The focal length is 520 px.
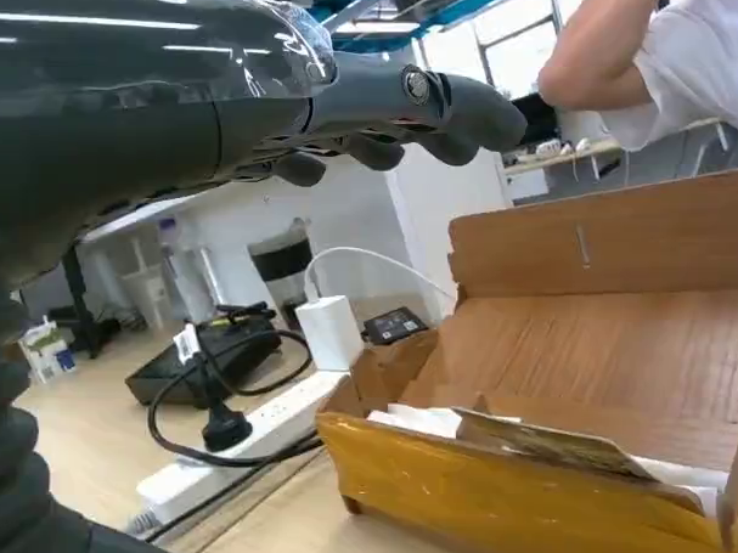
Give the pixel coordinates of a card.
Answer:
(562,445)

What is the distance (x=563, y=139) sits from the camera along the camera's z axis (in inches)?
100.59

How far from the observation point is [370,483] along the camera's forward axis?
0.273 m

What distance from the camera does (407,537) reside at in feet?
0.891

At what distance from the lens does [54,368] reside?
1.038m
